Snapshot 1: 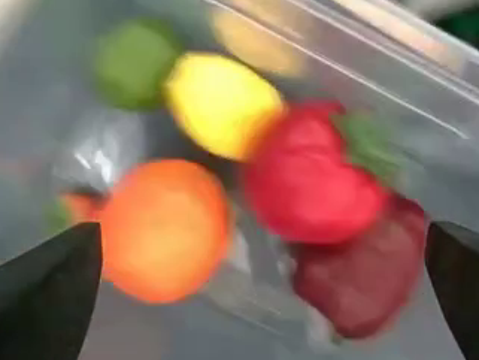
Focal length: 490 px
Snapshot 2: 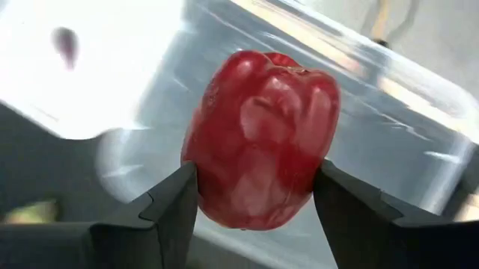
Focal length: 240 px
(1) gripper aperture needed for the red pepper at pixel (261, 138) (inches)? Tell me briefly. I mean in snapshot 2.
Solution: About 2.3 in across.
